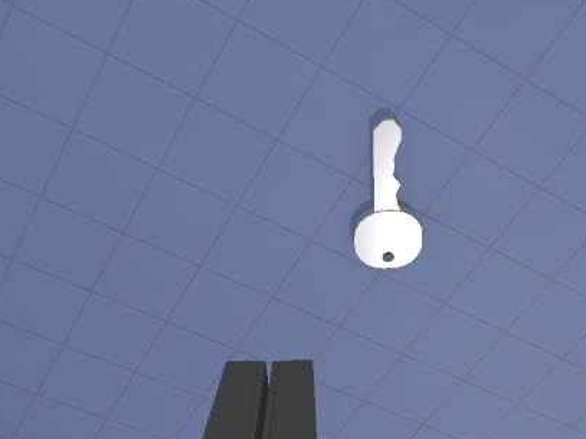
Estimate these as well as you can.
The real-world distance between the key at pixel (386, 212) and point (43, 176) is approximately 0.104 m.
The camera is separated from point (314, 300) by 0.255 m.
Of point (85, 130) and point (290, 313), the camera is farther from point (290, 313).
The distance between the camera and the key at pixel (386, 212) comes out to 0.232 m.
